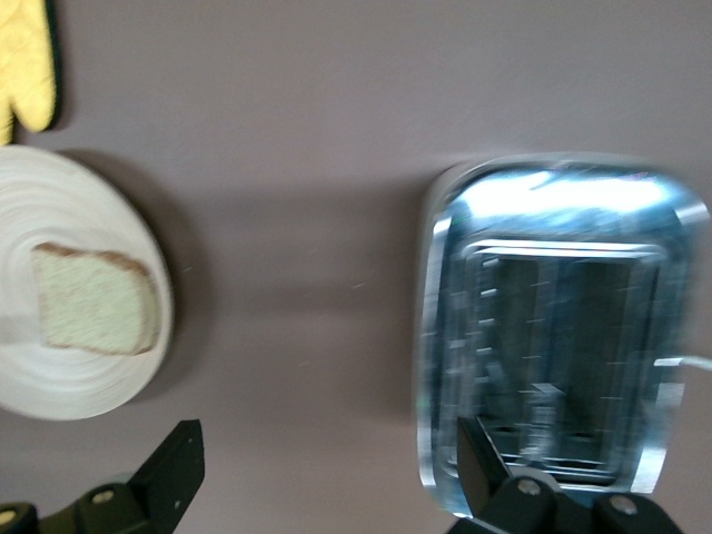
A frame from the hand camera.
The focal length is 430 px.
Prompt: how much do we translate the arm in the plane perpendicular to the gripper's axis to target the plate near <56, 200>
Answer in centimeters.
Response: Left: 30.7 cm; up: 9.7 cm

Prompt: Is the plate near <56, 200> beyond where the jaws end up after a 10 cm advance along their pointing direction? (Y/N)
Response: Y

